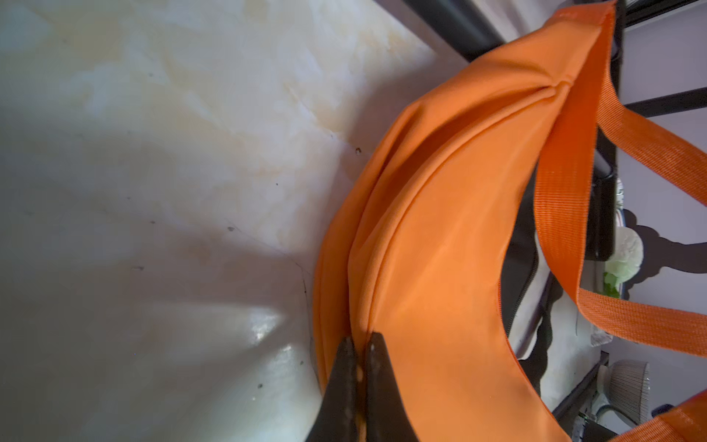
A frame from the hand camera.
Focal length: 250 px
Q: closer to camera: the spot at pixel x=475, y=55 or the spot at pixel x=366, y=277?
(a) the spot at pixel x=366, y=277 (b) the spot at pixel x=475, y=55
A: (a) the spot at pixel x=366, y=277
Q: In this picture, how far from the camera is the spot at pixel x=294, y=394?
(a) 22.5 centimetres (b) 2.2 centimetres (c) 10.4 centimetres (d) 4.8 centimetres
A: (c) 10.4 centimetres
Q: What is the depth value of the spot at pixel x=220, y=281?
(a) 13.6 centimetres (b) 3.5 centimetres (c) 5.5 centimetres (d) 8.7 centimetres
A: (d) 8.7 centimetres
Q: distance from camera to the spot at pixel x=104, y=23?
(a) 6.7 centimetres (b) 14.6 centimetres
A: (a) 6.7 centimetres
